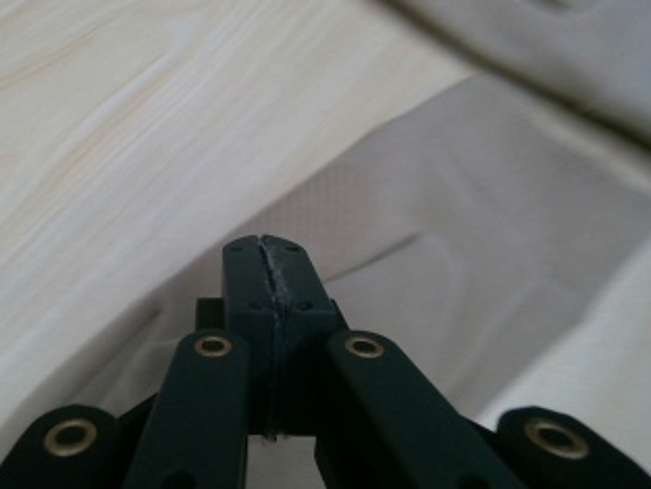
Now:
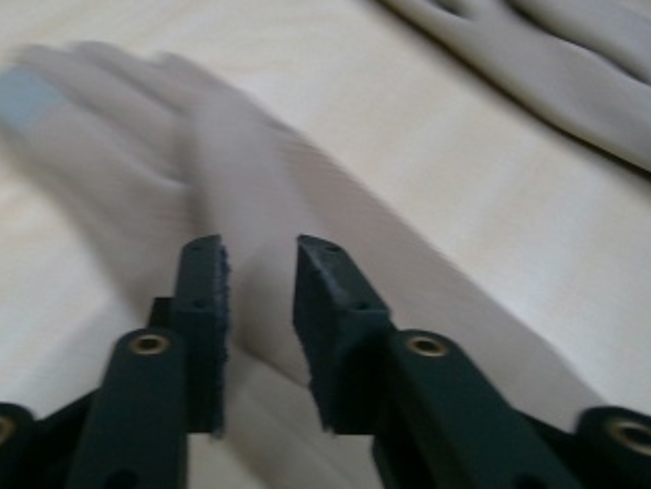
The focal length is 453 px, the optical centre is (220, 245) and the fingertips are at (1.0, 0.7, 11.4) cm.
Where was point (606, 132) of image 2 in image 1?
[513, 52]
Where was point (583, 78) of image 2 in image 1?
[494, 6]
